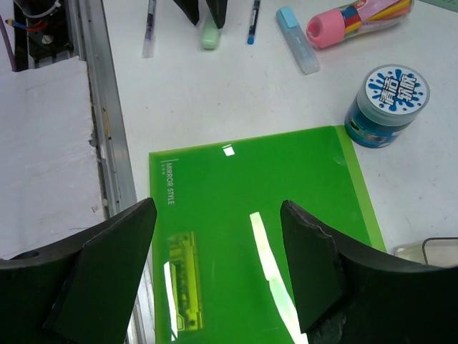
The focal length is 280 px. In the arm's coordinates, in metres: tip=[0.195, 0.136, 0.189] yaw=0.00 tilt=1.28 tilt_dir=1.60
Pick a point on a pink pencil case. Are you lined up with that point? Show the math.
Pink pencil case: pixel (358, 18)
Where the gripper would land, going straight down: (237, 250)
Error right in the image ~ 0.160 m
Error up in the image ~ 0.284 m
Image right, in the arm's axes = (cos(yaw), sin(yaw)) = (cos(0.00), sin(0.00)) = (1.000, 0.000)
Image up, in the arm's axes = (-sin(yaw), cos(yaw)) = (0.000, 1.000)
Move = error right * image right + error up * image up = 0.160 * (1.000, 0.000) + 0.284 * (0.000, 1.000) = (0.160, 0.284) m
Target = tip + move = (0.195, 0.136) + (0.160, 0.284) = (0.355, 0.420) m
Distance to move = sqrt(0.160**2 + 0.284**2) = 0.326 m
Lined up (within 0.02 m)? 0.326 >= 0.02, so no
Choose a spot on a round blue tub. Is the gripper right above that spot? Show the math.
Round blue tub: pixel (386, 104)
Where the gripper would land, going straight down: (237, 250)
Error right in the image ~ 0.152 m
Error up in the image ~ 0.129 m
Image right, in the arm's axes = (cos(yaw), sin(yaw)) = (cos(0.00), sin(0.00)) = (1.000, 0.000)
Image up, in the arm's axes = (-sin(yaw), cos(yaw)) = (0.000, 1.000)
Move = error right * image right + error up * image up = 0.152 * (1.000, 0.000) + 0.129 * (0.000, 1.000) = (0.152, 0.129) m
Target = tip + move = (0.195, 0.136) + (0.152, 0.129) = (0.347, 0.265) m
Distance to move = sqrt(0.152**2 + 0.129**2) = 0.199 m
Lined up (within 0.02 m)? 0.199 >= 0.02, so no
